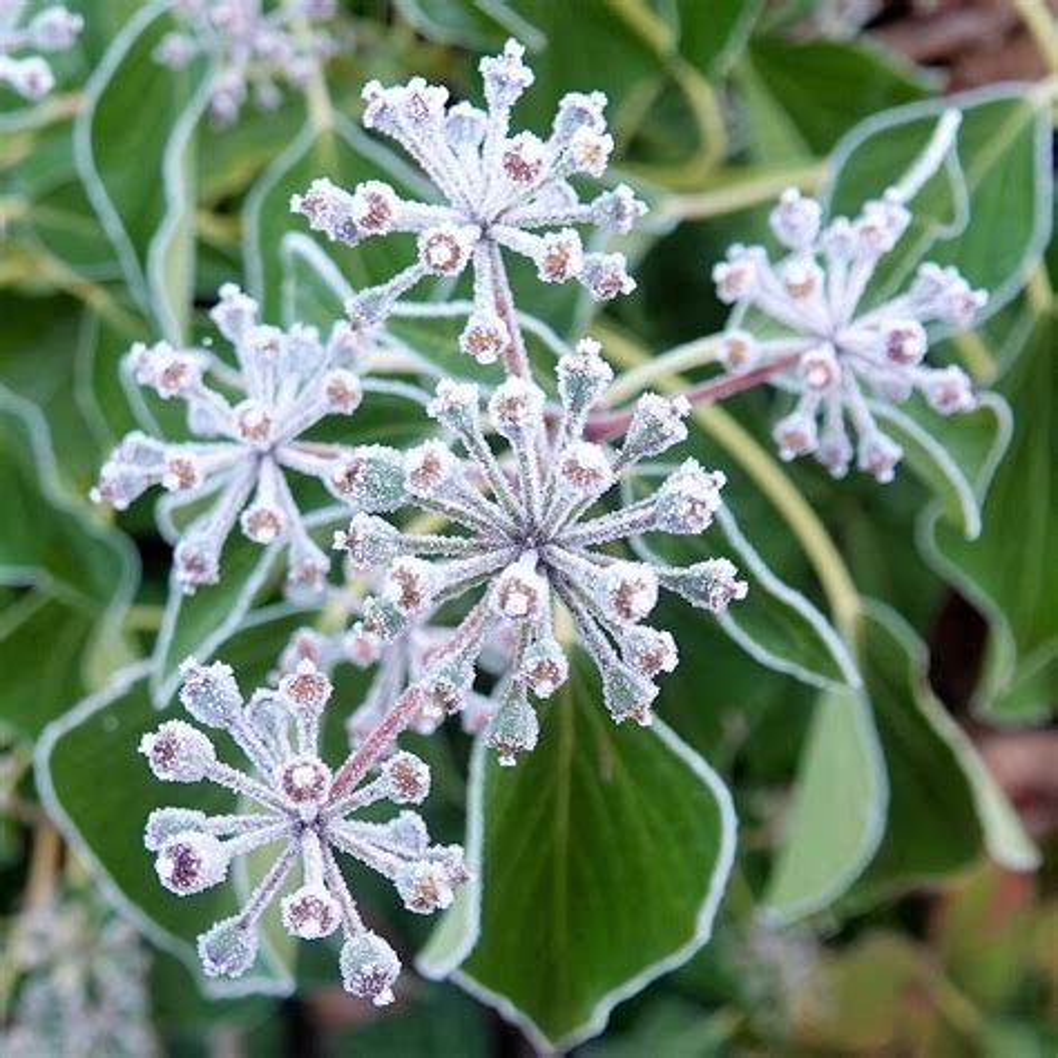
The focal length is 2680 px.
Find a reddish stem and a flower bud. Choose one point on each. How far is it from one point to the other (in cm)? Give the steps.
Reddish stem: pixel (690, 393), depth ≈ 29.4 cm
Flower bud: pixel (369, 967), depth ≈ 24.9 cm
Gap across the image ≈ 6.5 cm
Depth gap = 29.4 − 24.9 = 4.5 cm
Straight-line distance = √(gap across the image² + depth gap²) = √(6.5² + 4.5²) = 7.9 cm
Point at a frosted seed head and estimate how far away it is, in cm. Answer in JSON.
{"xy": [512, 726], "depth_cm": 25.6}
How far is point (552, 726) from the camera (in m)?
0.333
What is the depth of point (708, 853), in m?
0.326
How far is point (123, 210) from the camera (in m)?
0.385
